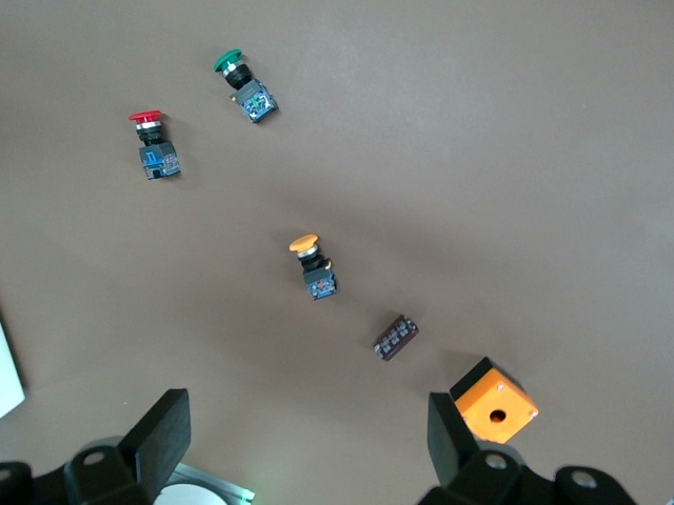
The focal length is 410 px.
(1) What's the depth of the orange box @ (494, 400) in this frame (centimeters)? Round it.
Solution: 52 centimeters
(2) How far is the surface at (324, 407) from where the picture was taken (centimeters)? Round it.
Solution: 61 centimeters
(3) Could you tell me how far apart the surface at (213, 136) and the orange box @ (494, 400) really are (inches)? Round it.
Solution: 19 inches
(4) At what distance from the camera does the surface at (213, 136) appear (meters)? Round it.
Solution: 0.51 meters
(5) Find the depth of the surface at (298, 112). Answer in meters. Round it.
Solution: 0.50 meters
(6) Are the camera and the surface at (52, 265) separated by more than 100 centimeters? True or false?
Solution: false
